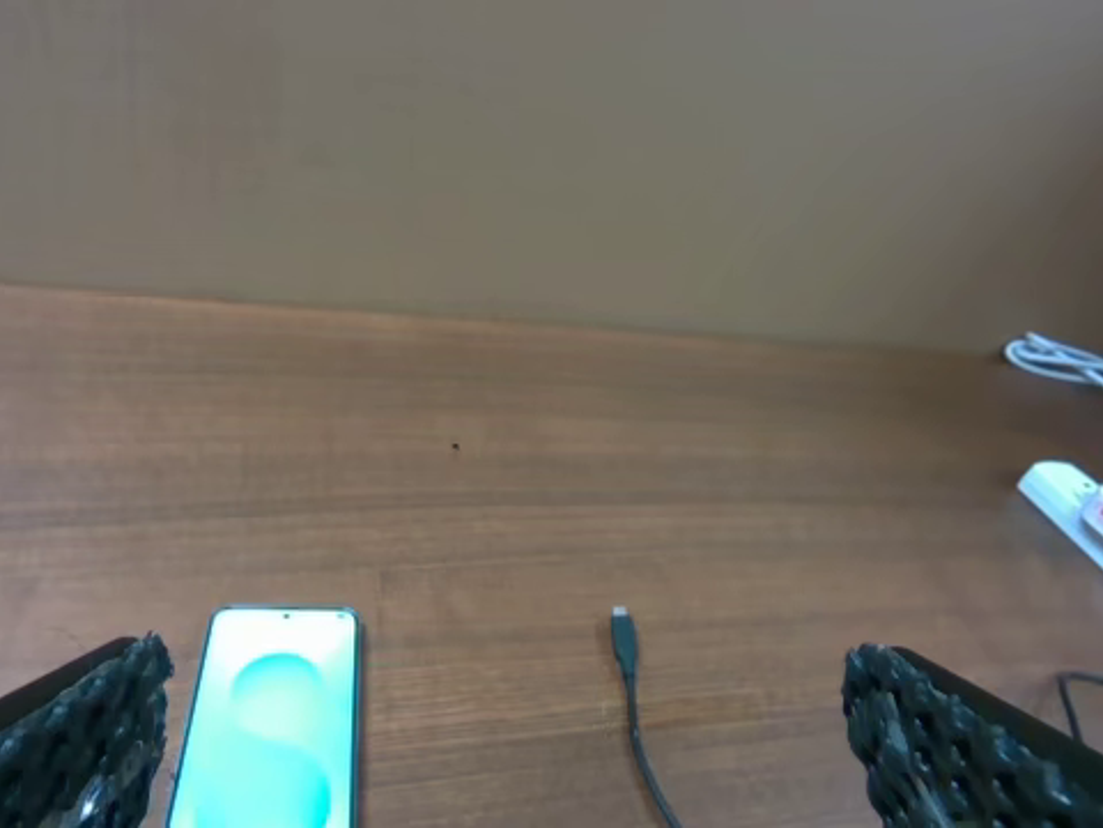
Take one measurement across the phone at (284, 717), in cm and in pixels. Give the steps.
Real size ~ 6.9 cm
Endpoints: (189, 717), (357, 717)
Size in pixels = 357 - 189 = 168 px
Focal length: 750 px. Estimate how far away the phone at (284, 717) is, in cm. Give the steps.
Distance = focal length * real size / size in pixels = 750 * 6.9 / 168 = 30.8 cm
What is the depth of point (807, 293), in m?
0.72
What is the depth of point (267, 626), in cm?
35.1
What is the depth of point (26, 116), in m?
0.48
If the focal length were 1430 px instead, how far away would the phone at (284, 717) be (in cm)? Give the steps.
Distance = focal length * real size / size in pixels = 1430 * 6.9 / 168 = 58.7 cm
